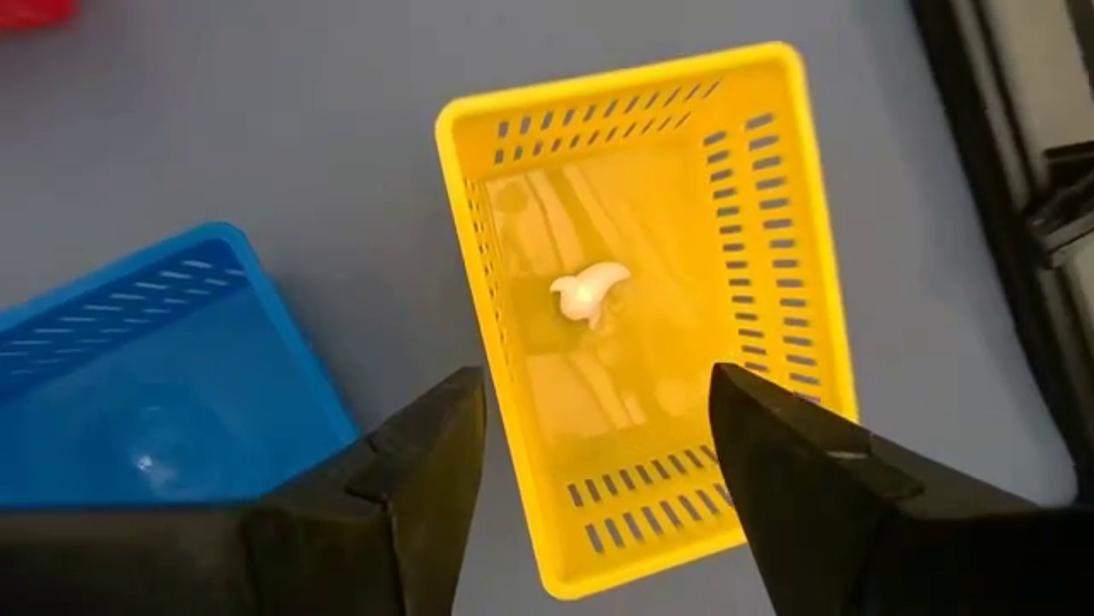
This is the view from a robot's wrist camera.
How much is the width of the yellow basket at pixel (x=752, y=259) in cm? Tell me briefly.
Best guess: 11.4 cm.
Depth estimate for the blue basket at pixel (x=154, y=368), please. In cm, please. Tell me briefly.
Estimated at 19.5 cm.
